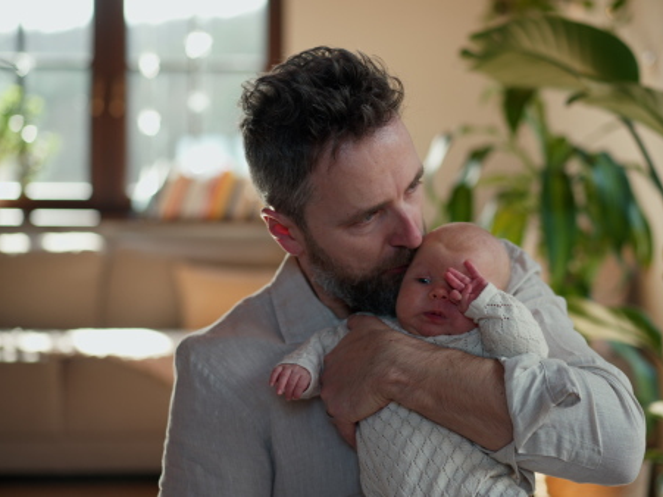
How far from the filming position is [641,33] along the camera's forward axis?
3998 mm

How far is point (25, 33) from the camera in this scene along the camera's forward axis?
6.04m

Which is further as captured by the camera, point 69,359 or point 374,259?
point 69,359

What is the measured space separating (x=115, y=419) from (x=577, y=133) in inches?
106

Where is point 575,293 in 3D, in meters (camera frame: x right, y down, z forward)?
(0.86, 0.16, 3.62)

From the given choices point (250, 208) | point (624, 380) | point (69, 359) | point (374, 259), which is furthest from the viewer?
point (250, 208)

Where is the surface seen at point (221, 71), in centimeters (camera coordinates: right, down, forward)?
(-65, -104, 611)

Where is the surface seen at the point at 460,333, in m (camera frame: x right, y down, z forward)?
(0.18, 0.12, 1.46)

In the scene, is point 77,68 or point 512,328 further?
point 77,68

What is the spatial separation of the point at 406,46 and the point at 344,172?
471 cm

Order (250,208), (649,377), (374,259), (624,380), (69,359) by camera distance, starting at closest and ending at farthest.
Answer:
(624,380)
(374,259)
(649,377)
(69,359)
(250,208)

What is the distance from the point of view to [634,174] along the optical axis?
4332 mm

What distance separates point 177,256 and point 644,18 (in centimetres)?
233

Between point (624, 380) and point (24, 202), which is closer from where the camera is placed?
point (624, 380)

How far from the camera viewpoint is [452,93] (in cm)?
605

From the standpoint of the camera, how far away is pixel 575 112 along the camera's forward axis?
5.24 metres

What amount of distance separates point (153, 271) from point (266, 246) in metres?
0.56

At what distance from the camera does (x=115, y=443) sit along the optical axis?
13.6ft

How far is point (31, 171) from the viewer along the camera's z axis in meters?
5.86

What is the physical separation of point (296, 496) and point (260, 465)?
68 millimetres

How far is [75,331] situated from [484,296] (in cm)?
365

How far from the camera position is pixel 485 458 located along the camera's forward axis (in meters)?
1.31

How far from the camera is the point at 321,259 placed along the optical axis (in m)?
1.54
